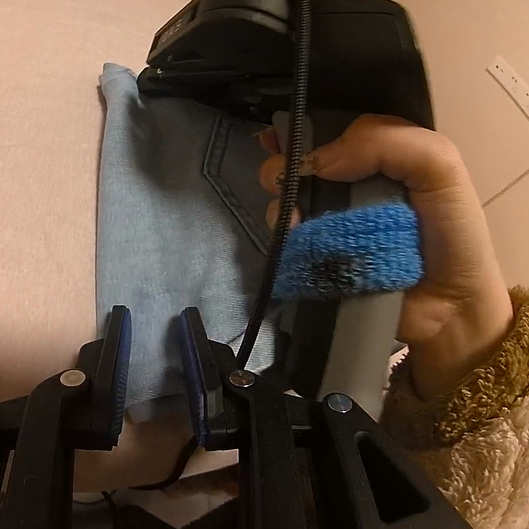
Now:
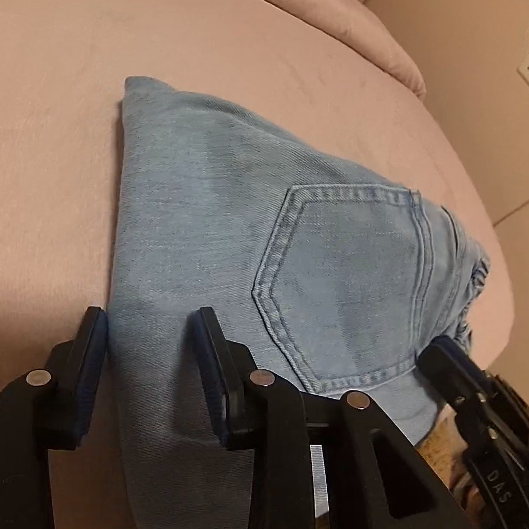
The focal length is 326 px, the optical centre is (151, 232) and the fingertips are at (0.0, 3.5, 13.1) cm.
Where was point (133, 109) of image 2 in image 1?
[110, 92]
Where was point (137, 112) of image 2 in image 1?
[114, 96]
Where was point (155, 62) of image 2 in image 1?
[137, 53]
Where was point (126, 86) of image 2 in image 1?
[103, 71]
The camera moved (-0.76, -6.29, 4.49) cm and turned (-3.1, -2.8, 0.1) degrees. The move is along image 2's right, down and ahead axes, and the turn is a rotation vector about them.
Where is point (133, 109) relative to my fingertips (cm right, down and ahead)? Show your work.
Same point in image 1: (110, 92)
Lens distortion: too large to triangulate
Depth by eye ≈ 14.7 cm
Right of the camera ≈ -0.9 cm
Down from the camera ≈ -5.9 cm
From the fingertips = (right, down, depth) - fingertips = (-0.9, -5.9, 14.7) - (0.0, 3.5, 13.1) = (-0.9, -9.4, 1.6) cm
Between the fingers? no
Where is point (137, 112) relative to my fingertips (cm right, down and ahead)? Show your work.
Same point in image 1: (114, 96)
Lens distortion: too large to triangulate
Depth by eye ≈ 14.5 cm
Right of the camera ≈ -0.7 cm
Down from the camera ≈ -5.6 cm
From the fingertips = (right, down, depth) - fingertips = (-0.7, -5.6, 14.5) - (0.0, 3.5, 13.1) = (-0.7, -9.1, 1.4) cm
Between the fingers? no
